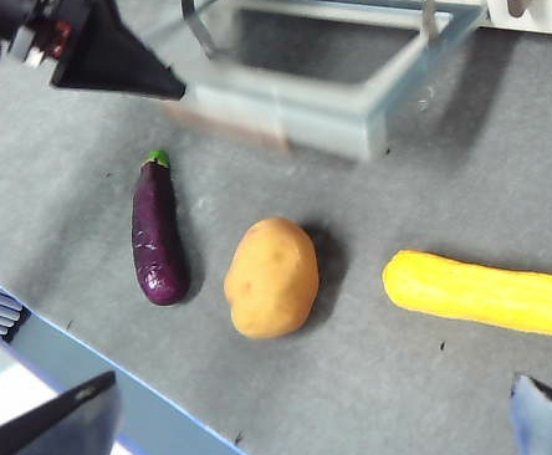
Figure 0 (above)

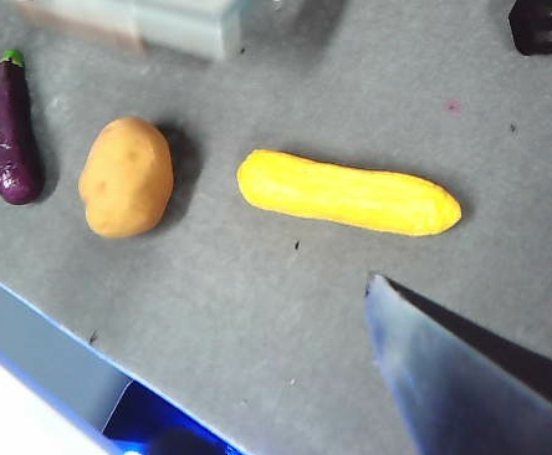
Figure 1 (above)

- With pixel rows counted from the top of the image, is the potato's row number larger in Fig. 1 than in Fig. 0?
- no
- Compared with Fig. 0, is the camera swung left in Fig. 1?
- no
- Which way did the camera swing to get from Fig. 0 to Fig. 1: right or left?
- right
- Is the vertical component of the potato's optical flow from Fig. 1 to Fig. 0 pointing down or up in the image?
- down
